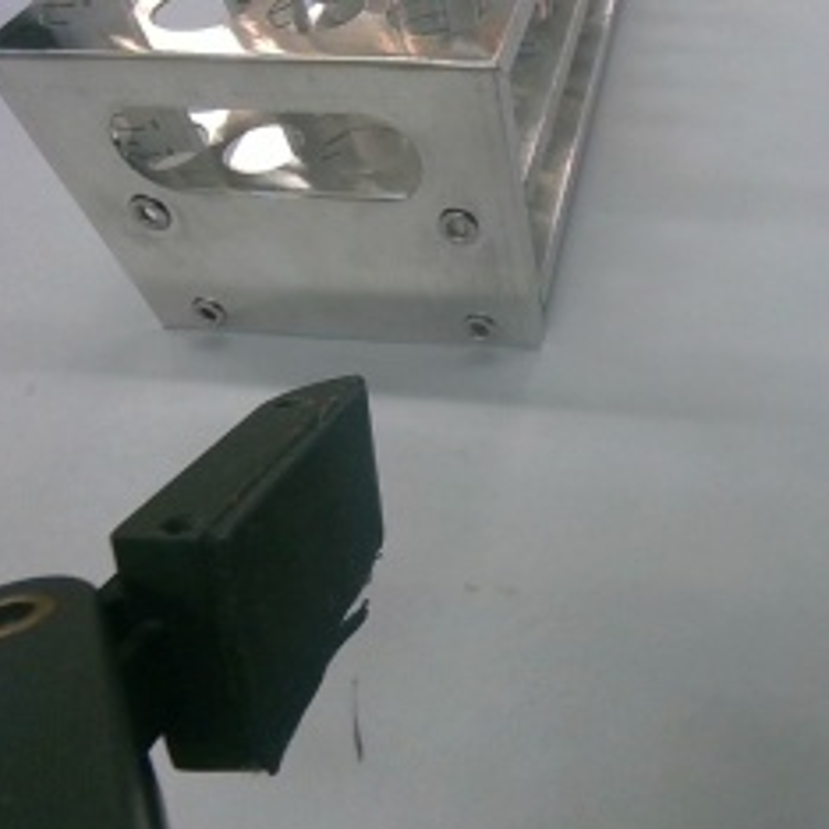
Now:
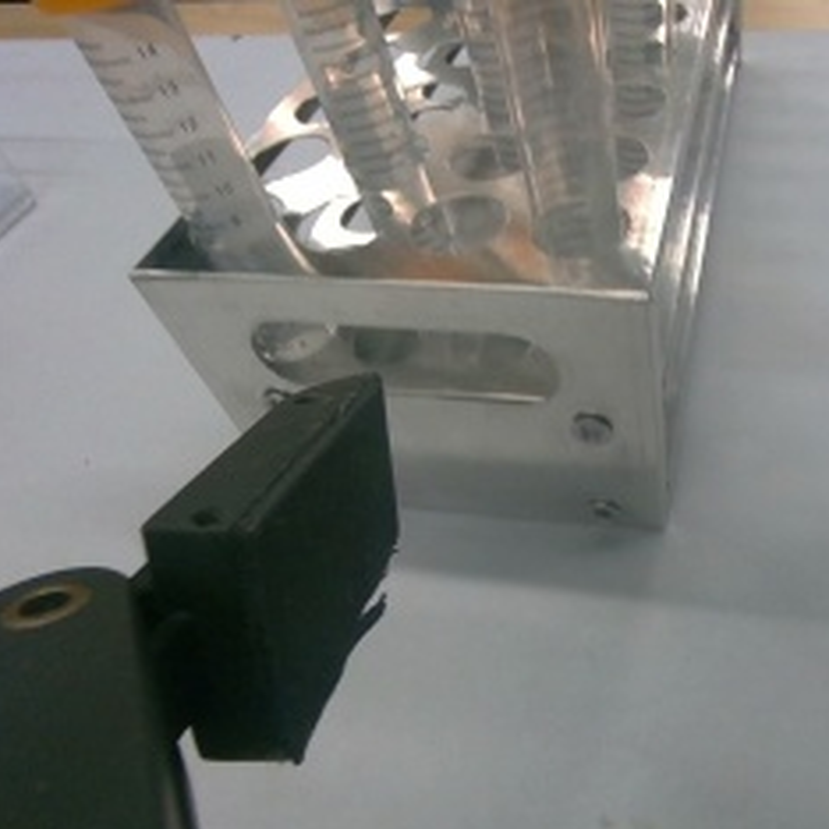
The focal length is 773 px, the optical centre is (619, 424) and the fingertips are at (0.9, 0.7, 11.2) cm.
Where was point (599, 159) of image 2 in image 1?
out of view
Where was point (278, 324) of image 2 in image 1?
[133, 109]
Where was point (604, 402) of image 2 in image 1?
[466, 192]
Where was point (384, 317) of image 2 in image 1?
[242, 97]
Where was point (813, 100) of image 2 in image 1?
out of view
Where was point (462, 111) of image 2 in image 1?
out of view
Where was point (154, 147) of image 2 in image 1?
out of view
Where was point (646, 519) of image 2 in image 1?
[522, 335]
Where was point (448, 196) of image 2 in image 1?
out of view
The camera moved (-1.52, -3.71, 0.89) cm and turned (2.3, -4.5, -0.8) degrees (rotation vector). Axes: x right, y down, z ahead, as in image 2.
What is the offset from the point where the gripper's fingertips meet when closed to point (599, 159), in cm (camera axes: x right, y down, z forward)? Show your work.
Match in image 1: out of view, so can't triangulate
Estimated depth ≈ 14.3 cm
Right of the camera = (x - centre x) · depth / focal length = (599 - 619) · 14.3 / 773 = -0.4 cm
Down from the camera = (y - centre y) · depth / focal length = (159 - 424) · 14.3 / 773 = -4.9 cm
From the fingertips = (right, down, depth) - fingertips = (-0.4, -4.9, 14.3) - (0.9, 0.7, 11.2) = (-1.3, -5.6, 3.1) cm
Between the fingers? no
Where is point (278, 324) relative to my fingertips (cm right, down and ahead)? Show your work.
Match in image 1: (133, 109)
Lens distortion: small
Without the rotation = (133, 109) rotated by (-2.3, 4.5, 0.8) degrees = (224, 152)
Disparity in y = 152 - 324 = -172 px
Pixels from centre = 152 - 424 = -272 px
Depth = (focal length · move down - pixels from centre · move ahead) / disparity = (773 · (-3.71) - (-272) · 0.89) / (-172) = (-2867.83 - (-242.08)) / (-172) = -2625.75 / (-172) = 15.3 cm
Right of the camera = (x - centre x) · depth / focal length = (278 - 619) · 15.3 / 773 = -6.7 cm
Down from the camera = (y - centre y) · depth / focal length = (324 - 424) · 15.3 / 773 = -2.0 cm
From the fingertips = (right, down, depth) - fingertips = (-6.7, -2.0, 15.3) - (0.9, 0.7, 11.2) = (-7.6, -2.7, 4.1) cm
Between the fingers? no
